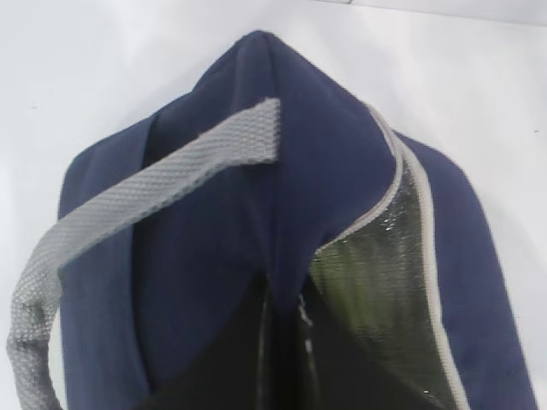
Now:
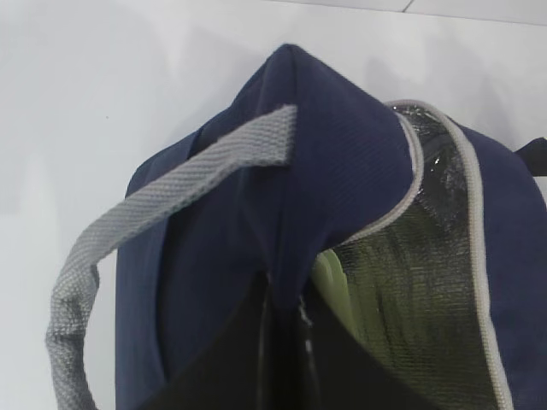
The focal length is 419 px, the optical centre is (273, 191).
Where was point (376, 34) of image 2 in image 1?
[337, 25]
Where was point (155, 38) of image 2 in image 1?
[108, 27]
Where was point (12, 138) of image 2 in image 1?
out of view
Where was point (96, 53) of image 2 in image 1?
[44, 42]
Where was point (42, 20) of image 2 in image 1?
out of view
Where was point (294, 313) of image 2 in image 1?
on the gripper
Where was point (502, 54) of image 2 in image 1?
[462, 45]
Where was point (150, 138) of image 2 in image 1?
[103, 130]
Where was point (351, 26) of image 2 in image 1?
[312, 17]
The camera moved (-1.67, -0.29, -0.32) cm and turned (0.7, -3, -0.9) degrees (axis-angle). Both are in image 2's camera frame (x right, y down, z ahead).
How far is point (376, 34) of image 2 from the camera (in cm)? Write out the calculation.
Match in image 1: (337, 25)
Lens distortion: small
With the camera's turn undone = (337, 25) rotated by (-0.7, 3, 0.9) degrees = (362, 31)
Shift in x = 362 - 376 = -14 px
Pixels from centre = 362 - 273 = 89 px
Depth = (focal length × move right - pixels from centre × move ahead) / shift = (419 × (-1.67) - 89 × (-0.32)) / (-14) = (-699.73 - (-28.48)) / (-14) = -671.25 / (-14) = 47.9 cm
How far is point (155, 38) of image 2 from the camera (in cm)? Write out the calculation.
Match in image 1: (108, 27)
Lens distortion: small
With the camera's turn undone = (108, 27) rotated by (-0.7, 3, 0.9) degrees = (136, 34)
Shift in x = 136 - 155 = -19 px
Pixels from centre = 136 - 273 = -137 px
Depth = (focal length × move right - pixels from centre × move ahead) / shift = (419 × (-1.67) - (-137) × (-0.32)) / (-19) = (-699.73 - 43.84) / (-19) = -743.57 / (-19) = 39.1 cm
